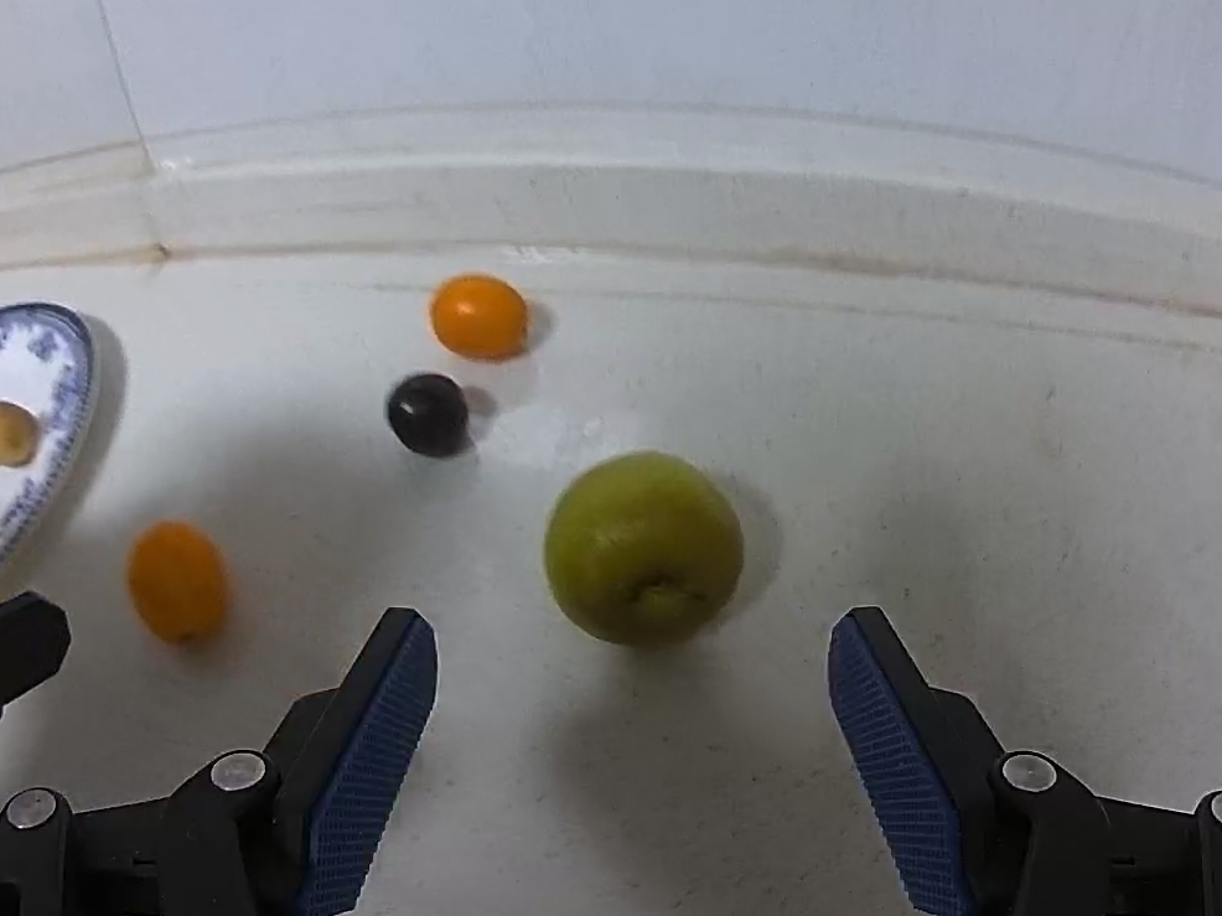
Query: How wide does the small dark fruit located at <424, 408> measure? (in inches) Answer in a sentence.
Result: The small dark fruit located at <424, 408> is approximately 1.0 inches in width.
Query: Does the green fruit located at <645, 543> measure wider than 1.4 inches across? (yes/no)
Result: Yes
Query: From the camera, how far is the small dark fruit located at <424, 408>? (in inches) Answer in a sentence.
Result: The depth of the small dark fruit located at <424, 408> is 9.1 inches.
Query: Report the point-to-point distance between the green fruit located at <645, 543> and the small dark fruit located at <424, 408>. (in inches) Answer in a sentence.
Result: The segment joining the green fruit located at <645, 543> and the small dark fruit located at <424, 408> has a length of 3.8 inches.
